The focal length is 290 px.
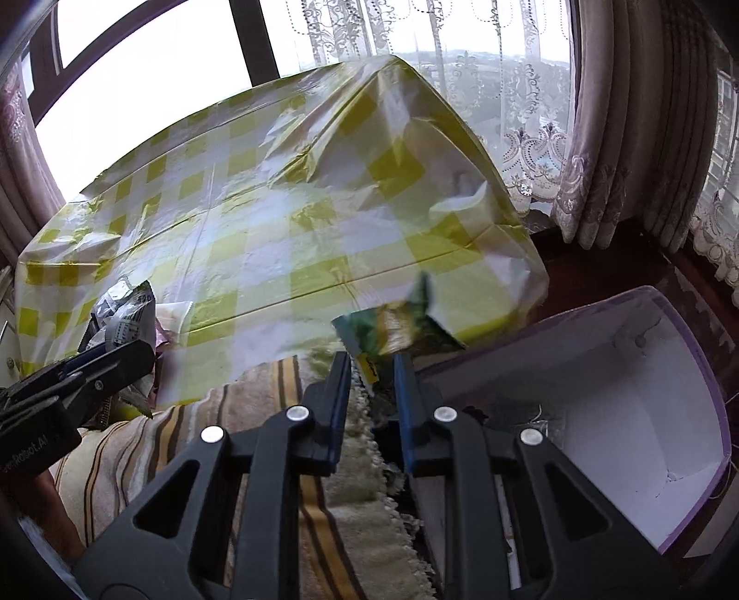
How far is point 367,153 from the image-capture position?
0.310m

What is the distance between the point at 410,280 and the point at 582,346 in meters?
0.231

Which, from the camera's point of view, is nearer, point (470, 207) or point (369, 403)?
point (369, 403)

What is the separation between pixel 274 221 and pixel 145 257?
0.835 feet

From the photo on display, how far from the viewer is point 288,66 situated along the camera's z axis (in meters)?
0.567

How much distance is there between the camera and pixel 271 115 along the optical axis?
46.3 cm

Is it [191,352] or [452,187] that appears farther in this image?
[452,187]

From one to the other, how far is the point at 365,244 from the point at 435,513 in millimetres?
260

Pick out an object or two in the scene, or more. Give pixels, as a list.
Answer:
- green snack packet (396, 322)
- white storage box (646, 392)

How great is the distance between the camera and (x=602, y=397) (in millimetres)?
244

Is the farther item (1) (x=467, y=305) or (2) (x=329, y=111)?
(2) (x=329, y=111)

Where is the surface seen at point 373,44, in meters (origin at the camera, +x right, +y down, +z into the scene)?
(0.000, -0.622, 0.527)

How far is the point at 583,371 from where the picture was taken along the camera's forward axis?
0.273 meters

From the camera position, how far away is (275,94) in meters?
0.476

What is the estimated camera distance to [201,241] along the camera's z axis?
339 millimetres

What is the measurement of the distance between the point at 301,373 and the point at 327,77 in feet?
1.864

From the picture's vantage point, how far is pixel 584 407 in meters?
0.245

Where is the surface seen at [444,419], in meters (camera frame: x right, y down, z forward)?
(0.021, 0.038, 0.075)
